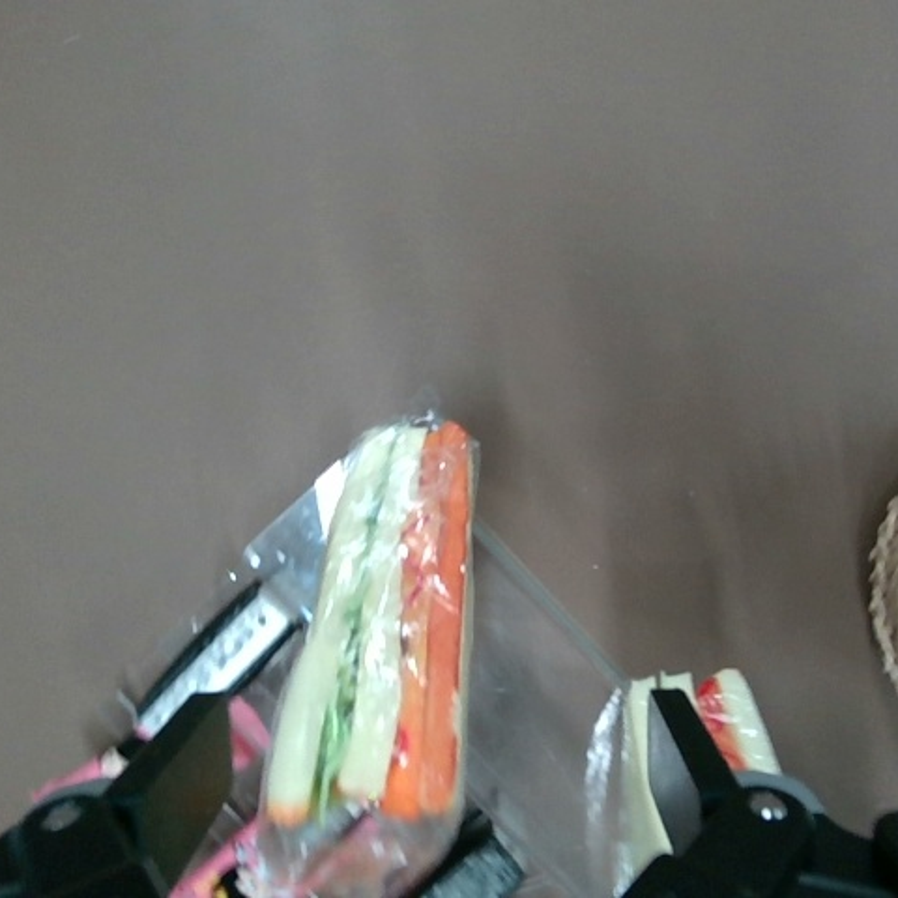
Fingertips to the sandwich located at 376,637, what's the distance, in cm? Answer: approx 6.9 cm
